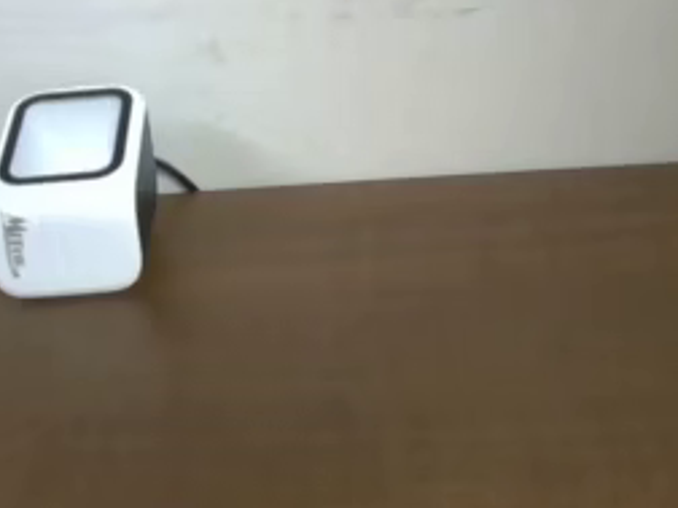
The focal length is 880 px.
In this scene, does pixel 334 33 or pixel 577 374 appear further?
pixel 334 33

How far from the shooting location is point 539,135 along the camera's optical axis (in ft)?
2.047

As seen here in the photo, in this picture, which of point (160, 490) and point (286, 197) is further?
point (286, 197)

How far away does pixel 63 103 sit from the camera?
551mm

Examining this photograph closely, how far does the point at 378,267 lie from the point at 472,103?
0.163 metres

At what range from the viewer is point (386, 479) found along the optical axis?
1.166 ft

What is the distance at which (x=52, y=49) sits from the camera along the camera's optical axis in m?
0.593

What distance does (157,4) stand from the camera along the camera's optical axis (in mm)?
580

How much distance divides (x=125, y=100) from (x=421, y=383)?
271 mm

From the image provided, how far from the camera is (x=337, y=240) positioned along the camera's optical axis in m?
0.550

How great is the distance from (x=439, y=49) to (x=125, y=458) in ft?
1.158

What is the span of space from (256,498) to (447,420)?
0.305 feet

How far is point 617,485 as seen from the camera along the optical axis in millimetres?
345

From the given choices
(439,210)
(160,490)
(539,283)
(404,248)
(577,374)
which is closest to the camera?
(160,490)

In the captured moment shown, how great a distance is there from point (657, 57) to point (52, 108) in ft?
1.314

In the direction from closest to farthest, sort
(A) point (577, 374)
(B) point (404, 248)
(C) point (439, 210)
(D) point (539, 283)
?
1. (A) point (577, 374)
2. (D) point (539, 283)
3. (B) point (404, 248)
4. (C) point (439, 210)

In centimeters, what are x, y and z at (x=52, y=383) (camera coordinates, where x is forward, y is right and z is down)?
(43.2, -14.4, 6.5)

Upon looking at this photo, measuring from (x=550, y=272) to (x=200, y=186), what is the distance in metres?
0.269

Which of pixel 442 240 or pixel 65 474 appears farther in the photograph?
pixel 442 240

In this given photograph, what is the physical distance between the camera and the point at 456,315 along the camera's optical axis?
0.463m

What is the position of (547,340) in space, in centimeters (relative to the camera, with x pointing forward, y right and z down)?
(44.0, 10.4, 4.3)

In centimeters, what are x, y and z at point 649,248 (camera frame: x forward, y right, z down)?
(51.8, 18.2, -0.3)

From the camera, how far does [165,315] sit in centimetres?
48.2
